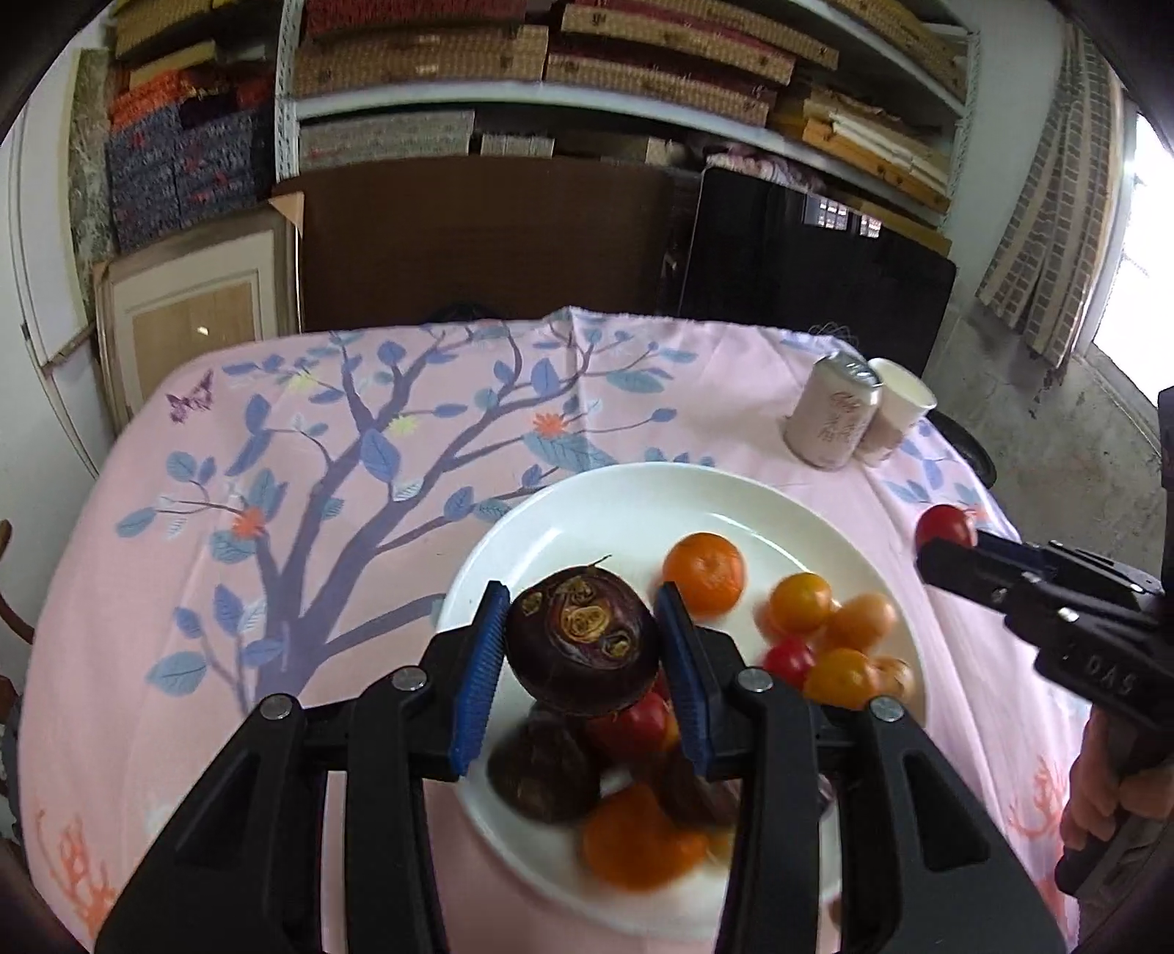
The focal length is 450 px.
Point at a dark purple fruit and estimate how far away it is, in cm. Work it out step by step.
Pixel: (580, 634)
Edges: (517, 677), (648, 611)
Apparent size = sqrt((648 - 517)**2 + (677 - 611)**2) = 147 px
Actual size ~ 3.6 cm
Distance from the camera = focal length * actual size / apparent size = 450 * 3.6 / 147 = 11.0 cm
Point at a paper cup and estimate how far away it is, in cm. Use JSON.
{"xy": [907, 398], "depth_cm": 30.6}
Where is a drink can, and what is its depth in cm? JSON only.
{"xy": [837, 405], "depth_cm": 31.4}
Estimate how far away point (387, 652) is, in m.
0.20
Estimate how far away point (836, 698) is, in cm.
15.7
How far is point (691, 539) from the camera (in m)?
0.22
